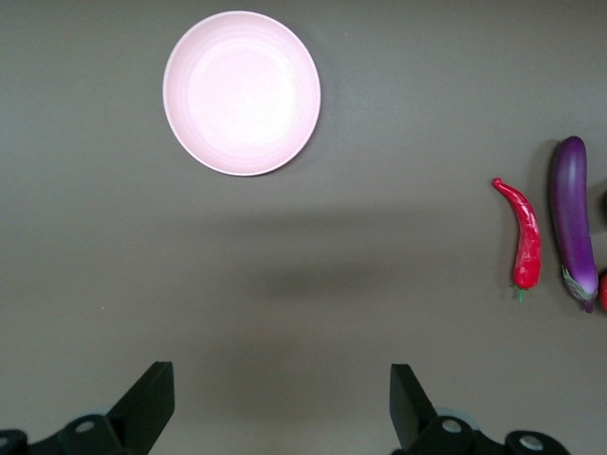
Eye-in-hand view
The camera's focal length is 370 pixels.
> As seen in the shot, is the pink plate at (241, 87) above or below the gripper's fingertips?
above
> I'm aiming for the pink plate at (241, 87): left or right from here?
left
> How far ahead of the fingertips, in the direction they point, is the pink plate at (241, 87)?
33.0 cm
